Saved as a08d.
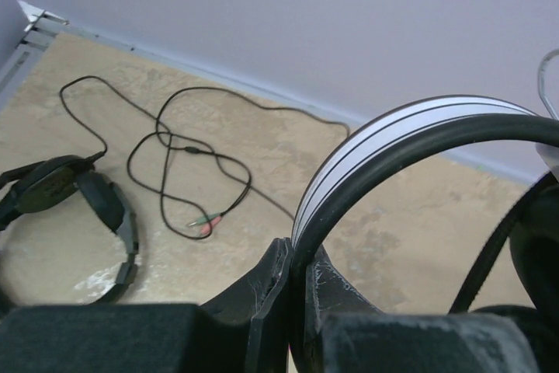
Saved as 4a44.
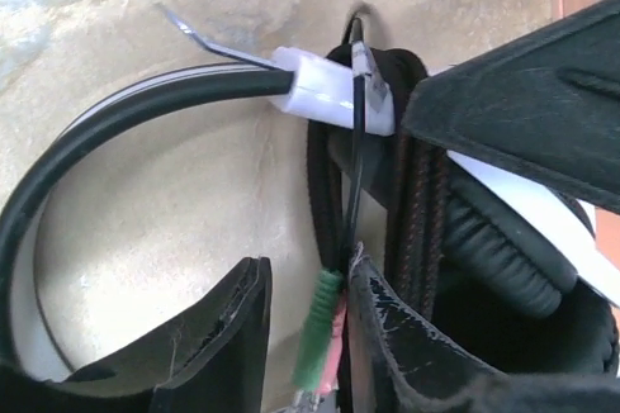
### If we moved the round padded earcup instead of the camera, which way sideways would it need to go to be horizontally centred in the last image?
Left.

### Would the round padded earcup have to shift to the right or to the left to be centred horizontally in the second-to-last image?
Right.

